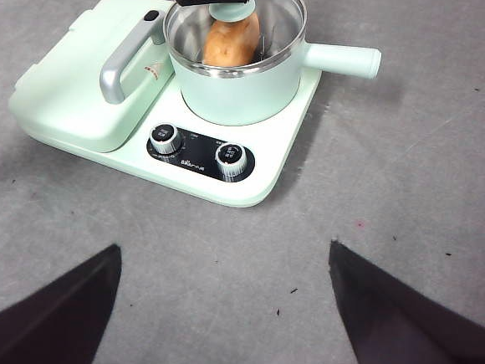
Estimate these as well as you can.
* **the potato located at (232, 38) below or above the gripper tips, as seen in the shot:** above
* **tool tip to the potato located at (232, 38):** 346 mm
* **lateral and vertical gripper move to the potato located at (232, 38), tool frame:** right 9 mm, then up 51 mm
